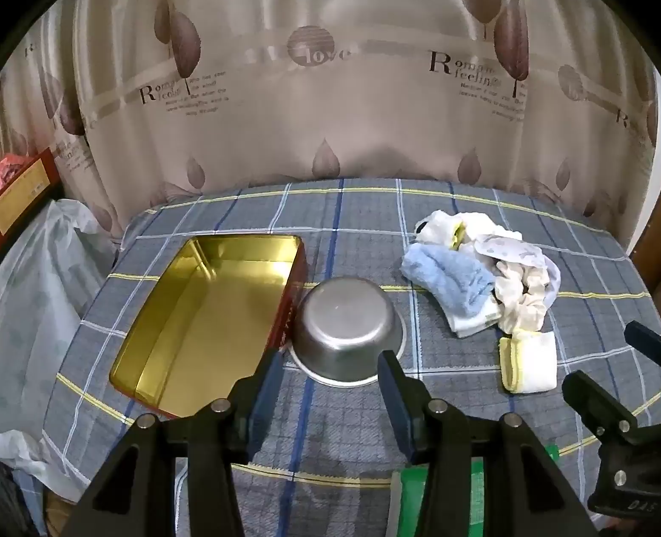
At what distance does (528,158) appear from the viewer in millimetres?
392

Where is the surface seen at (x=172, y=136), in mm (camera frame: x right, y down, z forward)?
(-331, -284, 428)

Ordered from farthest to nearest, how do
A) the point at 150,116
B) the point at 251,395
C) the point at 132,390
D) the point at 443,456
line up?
the point at 150,116 → the point at 132,390 → the point at 251,395 → the point at 443,456

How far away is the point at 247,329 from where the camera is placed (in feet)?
0.93

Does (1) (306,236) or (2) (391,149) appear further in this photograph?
(2) (391,149)

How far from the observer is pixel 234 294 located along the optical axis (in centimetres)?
32.0

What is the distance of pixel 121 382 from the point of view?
0.650ft

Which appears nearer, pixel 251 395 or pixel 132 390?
pixel 251 395

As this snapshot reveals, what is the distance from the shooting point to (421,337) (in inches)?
10.34

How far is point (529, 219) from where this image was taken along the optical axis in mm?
403

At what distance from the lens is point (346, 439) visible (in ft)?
0.63

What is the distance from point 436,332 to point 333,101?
385 mm

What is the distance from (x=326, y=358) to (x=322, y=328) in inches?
1.13

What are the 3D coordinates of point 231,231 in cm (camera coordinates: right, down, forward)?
(-16.7, -6.3, 41.5)

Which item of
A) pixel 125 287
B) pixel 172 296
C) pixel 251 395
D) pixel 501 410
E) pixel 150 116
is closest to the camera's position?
pixel 251 395

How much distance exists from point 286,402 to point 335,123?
0.42 m

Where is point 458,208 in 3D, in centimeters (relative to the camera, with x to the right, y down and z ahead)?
(23.1, -11.2, 42.5)

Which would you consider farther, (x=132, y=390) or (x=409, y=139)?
(x=409, y=139)

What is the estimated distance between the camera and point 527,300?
232 mm

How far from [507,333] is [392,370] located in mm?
243

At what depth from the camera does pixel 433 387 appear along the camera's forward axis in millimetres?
221

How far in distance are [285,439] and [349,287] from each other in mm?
161

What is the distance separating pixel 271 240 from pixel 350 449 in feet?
0.84
